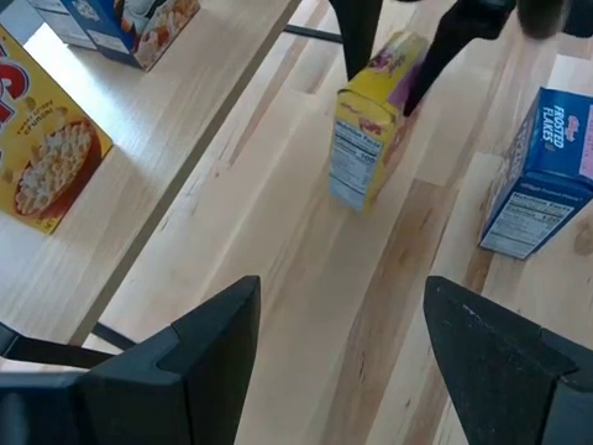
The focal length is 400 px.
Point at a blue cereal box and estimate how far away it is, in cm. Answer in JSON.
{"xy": [546, 184], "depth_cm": 23.7}
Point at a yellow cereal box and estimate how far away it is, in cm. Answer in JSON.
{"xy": [10, 144], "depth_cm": 20.1}
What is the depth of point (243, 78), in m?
0.275
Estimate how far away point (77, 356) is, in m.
0.213
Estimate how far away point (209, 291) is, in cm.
36.7
